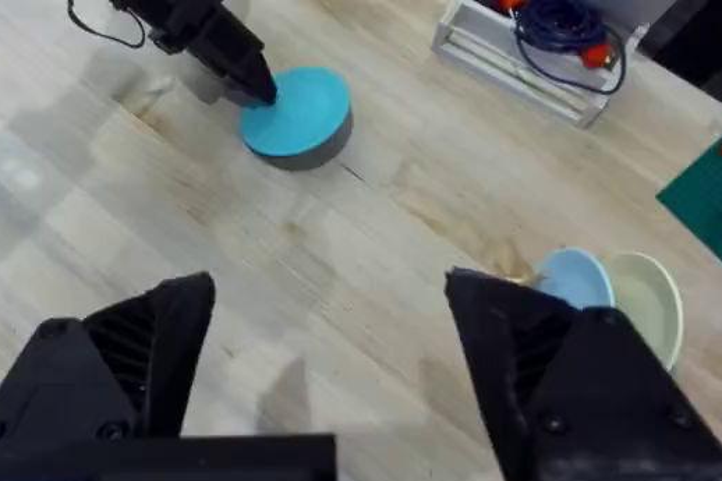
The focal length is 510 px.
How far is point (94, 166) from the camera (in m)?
0.508
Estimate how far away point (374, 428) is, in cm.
44.5
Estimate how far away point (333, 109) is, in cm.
49.4
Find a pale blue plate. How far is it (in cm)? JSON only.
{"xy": [287, 127], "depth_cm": 49.8}
